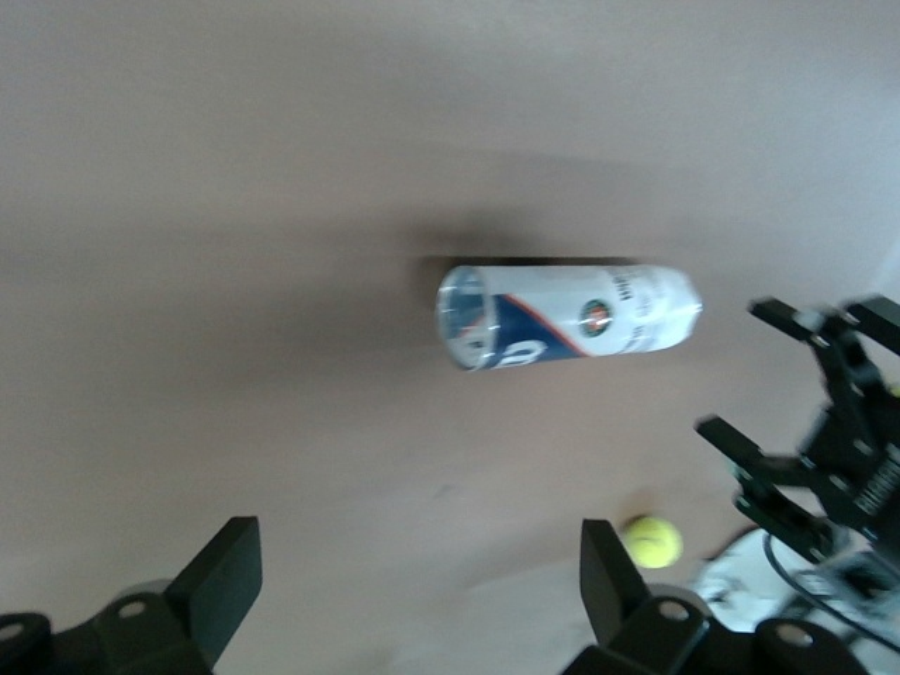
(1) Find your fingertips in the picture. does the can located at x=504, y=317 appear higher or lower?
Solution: higher
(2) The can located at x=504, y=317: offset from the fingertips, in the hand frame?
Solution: 44 mm to the right; 62 mm up; 212 mm forward
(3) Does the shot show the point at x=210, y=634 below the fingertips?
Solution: yes
